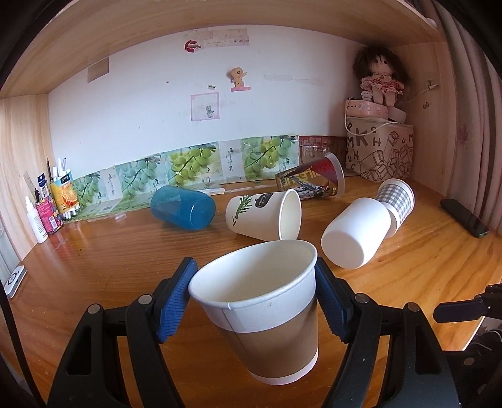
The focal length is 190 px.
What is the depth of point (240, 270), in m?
0.116
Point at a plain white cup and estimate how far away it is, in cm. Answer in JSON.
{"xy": [354, 235], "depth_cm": 16.7}
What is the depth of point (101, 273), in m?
0.205
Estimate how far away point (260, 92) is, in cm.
42.6
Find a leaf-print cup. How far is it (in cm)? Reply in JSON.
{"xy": [269, 216], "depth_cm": 21.2}
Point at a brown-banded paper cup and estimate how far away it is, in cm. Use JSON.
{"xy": [278, 316], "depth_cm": 7.3}
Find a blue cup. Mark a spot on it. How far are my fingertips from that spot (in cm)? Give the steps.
Where the fingertips would meet: at (251, 260), depth ≈ 13.1 cm
Blue cup: at (187, 208), depth ≈ 26.6 cm
Ahead = object depth - fingertip depth = 26.6 - 13.1 = 13.5 cm
Right of the fingertips ≈ -9.2 cm
Down from the fingertips ≈ -3.6 cm
Distance = sqrt(ahead^2 + right^2 + down^2) = sqrt(13.5^2 + (-9.2)^2 + (-3.6)^2) = 16.7 cm
